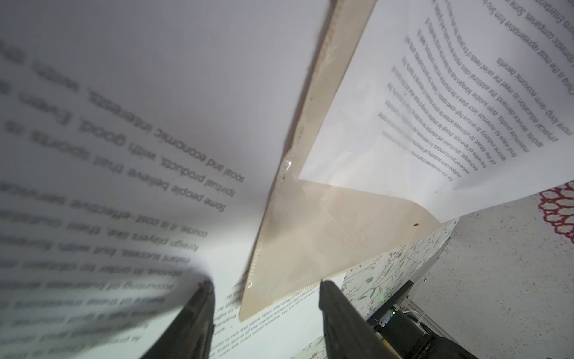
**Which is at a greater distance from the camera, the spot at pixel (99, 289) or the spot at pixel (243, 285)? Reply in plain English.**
The spot at pixel (243, 285) is further.

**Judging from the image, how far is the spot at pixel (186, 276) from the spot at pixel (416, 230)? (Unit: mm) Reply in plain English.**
Around 279 millimeters.

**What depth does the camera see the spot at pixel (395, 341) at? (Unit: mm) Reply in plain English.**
375 millimeters.

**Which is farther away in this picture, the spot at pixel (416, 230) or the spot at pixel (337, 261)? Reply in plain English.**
It would be the spot at pixel (416, 230).

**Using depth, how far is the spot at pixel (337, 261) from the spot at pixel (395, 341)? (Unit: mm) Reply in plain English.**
357 millimeters

